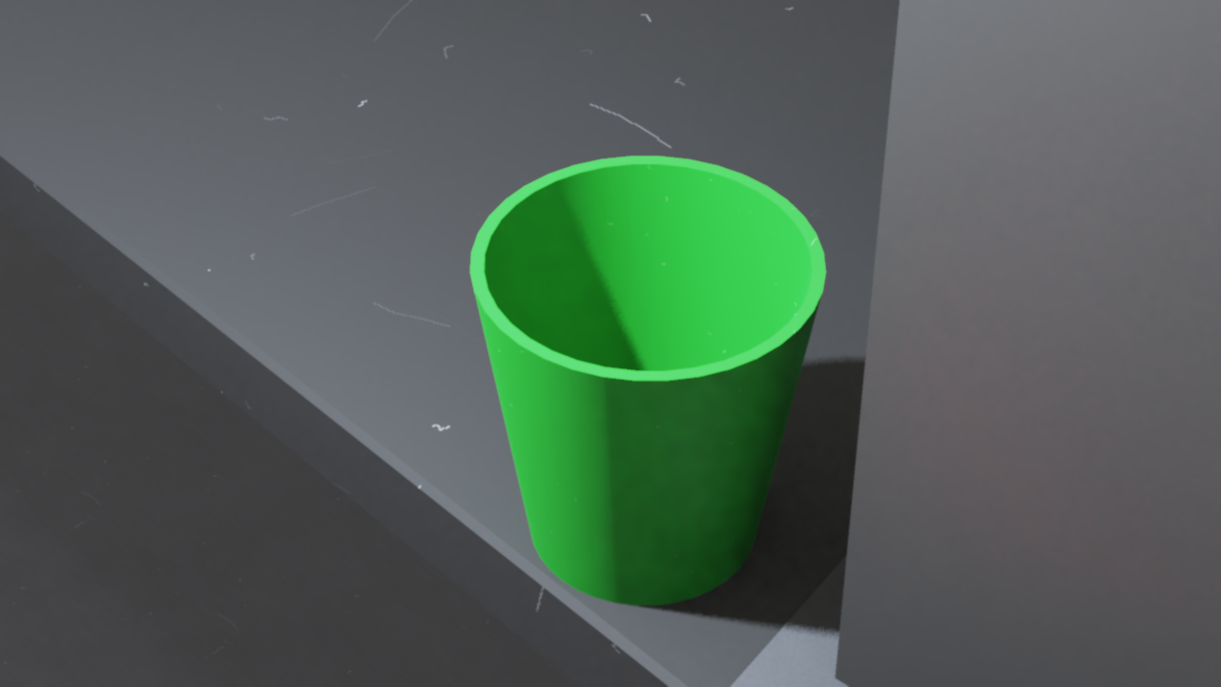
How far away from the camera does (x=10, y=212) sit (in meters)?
0.747

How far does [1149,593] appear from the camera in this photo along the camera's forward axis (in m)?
0.490

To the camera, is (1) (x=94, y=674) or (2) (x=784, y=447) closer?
(2) (x=784, y=447)

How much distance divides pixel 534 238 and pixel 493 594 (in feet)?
0.317

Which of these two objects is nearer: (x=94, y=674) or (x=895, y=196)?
(x=895, y=196)

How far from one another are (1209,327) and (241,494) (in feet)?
5.107

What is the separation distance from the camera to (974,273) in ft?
1.563

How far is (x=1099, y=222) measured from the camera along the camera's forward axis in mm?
448

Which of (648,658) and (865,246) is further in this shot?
(865,246)

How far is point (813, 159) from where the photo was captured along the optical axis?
28.70 inches

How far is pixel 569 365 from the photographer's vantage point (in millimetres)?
533

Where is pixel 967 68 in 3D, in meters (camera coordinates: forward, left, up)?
(0.450, -0.065, 0.050)

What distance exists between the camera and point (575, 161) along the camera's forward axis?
0.728 meters

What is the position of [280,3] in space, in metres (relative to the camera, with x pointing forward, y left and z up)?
(0.791, 0.106, 0.109)

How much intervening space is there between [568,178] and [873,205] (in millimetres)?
154

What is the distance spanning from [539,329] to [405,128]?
0.528ft

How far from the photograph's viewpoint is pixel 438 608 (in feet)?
6.079

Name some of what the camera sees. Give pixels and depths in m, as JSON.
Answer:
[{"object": "cup", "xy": [646, 300], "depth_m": 0.608}]
